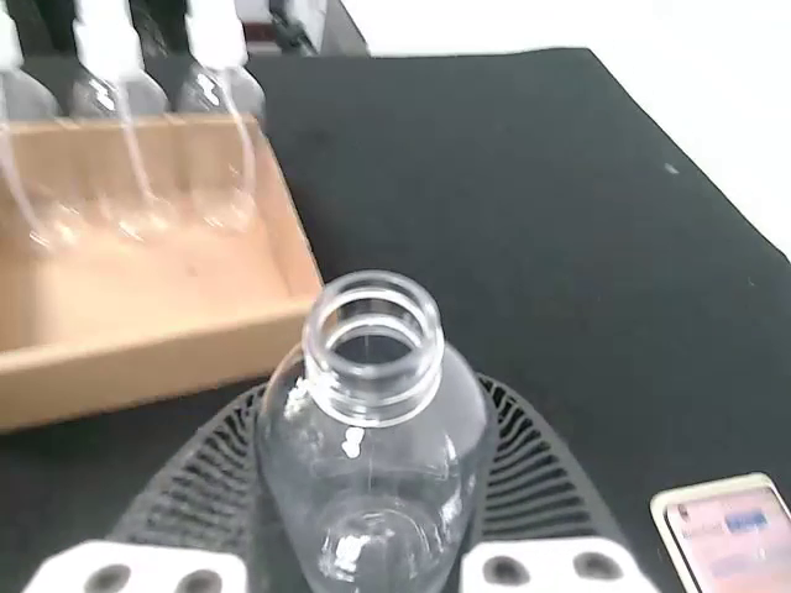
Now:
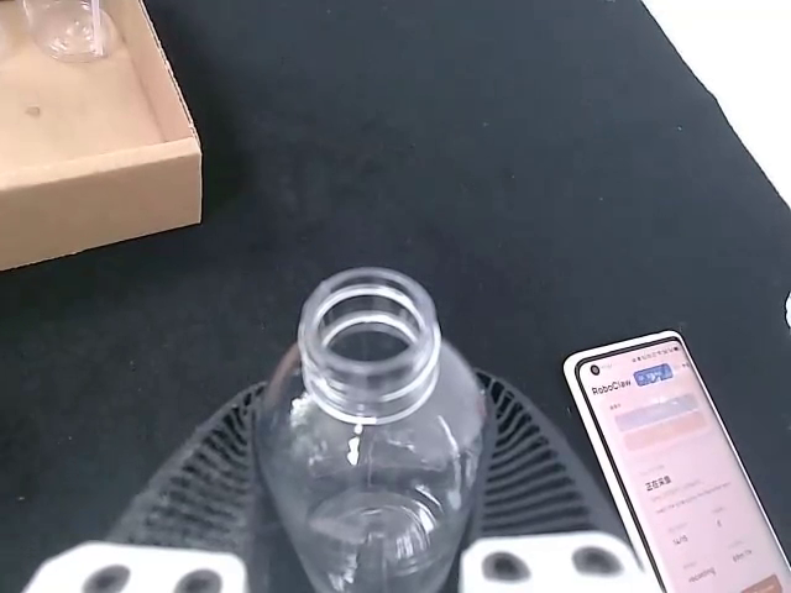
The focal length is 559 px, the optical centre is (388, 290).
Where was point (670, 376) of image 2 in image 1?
[765, 526]
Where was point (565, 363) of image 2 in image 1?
[652, 503]
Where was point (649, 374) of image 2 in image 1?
[742, 523]
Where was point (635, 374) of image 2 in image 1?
[727, 521]
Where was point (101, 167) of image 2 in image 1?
[250, 317]
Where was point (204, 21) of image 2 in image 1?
[325, 202]
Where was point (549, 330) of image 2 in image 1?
[634, 471]
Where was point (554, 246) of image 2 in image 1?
[633, 389]
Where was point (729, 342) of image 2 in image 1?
out of view
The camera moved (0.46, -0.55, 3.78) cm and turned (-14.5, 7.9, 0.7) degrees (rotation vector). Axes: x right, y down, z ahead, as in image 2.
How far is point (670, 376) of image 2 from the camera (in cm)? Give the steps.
Same point in image 1: (765, 526)
Lens distortion: small
With the camera's turn undone = (765, 526) rotated by (14.5, -7.9, -0.7) degrees = (644, 358)
Shift in x = 644 − 670 = -26 px
Pixels from centre = 644 − 388 = 256 px
Depth = (focal length × move right − pixels from centre × move ahead) ÷ shift = (559 × 0.46 − 256 × 3.78) ÷ (-26) = (257.14 − 967.68) ÷ (-26) = -710.54 ÷ (-26) = 27.3 cm
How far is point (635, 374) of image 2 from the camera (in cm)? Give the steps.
Same point in image 1: (727, 521)
Lens distortion: small
With the camera's turn undone = (727, 521) rotated by (14.5, -7.9, -0.7) degrees = (613, 355)
Shift in x = 613 − 635 = -22 px
Pixels from centre = 613 − 388 = 225 px
Depth = (focal length × move right − pixels from centre × move ahead) ÷ shift = (559 × 0.46 − 225 × 3.78) ÷ (-22) = (257.14 − 850.5) ÷ (-22) = -593.36 ÷ (-22) = 27.0 cm
